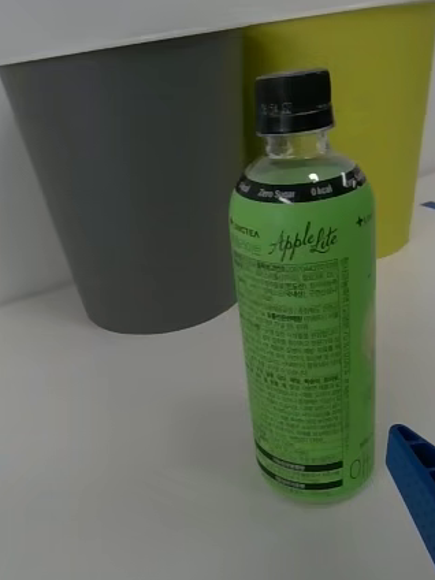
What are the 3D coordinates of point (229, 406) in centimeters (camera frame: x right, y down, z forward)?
(0.8, 7.8, 35.9)

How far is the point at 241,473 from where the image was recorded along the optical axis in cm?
30.2

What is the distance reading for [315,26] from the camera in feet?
1.40

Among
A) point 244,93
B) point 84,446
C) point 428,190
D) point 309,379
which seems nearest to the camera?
point 309,379

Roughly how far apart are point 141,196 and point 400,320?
0.23 metres

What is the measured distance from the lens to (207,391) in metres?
0.38

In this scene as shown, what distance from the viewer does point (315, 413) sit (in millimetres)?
248

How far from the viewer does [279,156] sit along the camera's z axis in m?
0.22

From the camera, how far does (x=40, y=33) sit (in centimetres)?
49.1

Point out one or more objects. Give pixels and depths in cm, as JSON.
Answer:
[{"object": "bottle", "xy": [302, 357], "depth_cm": 23.5}]

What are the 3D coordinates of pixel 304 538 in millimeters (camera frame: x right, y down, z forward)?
(42, 120, 260)

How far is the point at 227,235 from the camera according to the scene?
18.00 inches

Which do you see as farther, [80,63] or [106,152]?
[106,152]

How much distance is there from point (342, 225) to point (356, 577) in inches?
6.13

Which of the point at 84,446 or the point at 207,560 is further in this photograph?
the point at 84,446

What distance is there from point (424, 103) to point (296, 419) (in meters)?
0.38

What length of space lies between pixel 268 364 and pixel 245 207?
7.3 cm

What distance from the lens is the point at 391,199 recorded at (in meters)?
0.52
